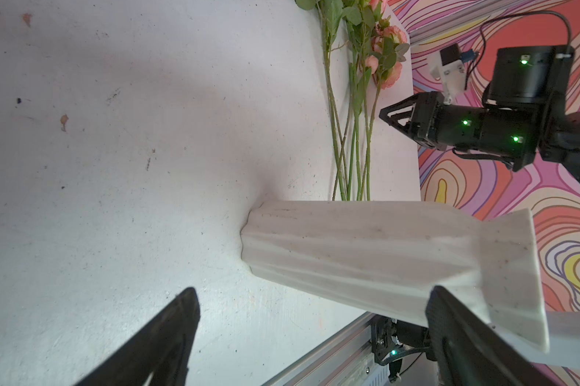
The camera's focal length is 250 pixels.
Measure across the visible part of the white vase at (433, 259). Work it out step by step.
True span ≈ 22.7 cm
Edge pixels: (248, 221), (540, 281)
Apparent span = sqrt((540 - 248)^2 + (281 - 221)^2) = 298 px
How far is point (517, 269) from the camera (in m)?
0.12
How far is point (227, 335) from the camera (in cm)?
24.0
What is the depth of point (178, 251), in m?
0.21
